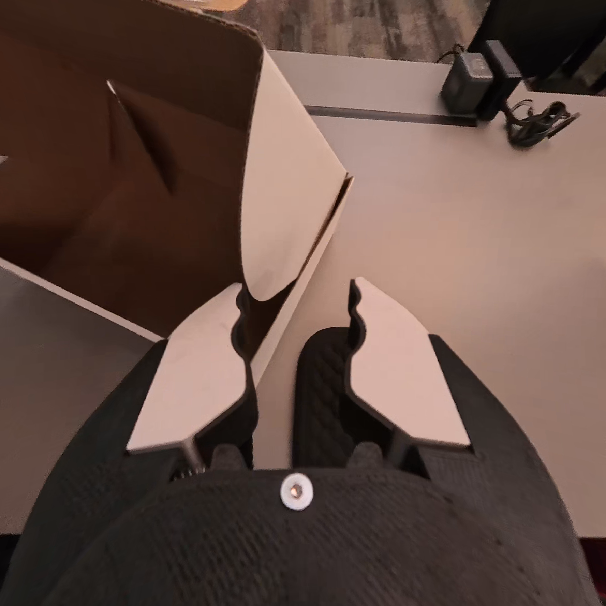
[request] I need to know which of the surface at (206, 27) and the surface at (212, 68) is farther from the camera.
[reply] surface at (212, 68)
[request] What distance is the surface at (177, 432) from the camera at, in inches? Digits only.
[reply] 2.5
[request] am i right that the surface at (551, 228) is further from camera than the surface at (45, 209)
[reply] Yep
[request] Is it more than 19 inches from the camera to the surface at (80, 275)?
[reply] Nope
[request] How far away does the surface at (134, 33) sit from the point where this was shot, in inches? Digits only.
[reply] 5.8
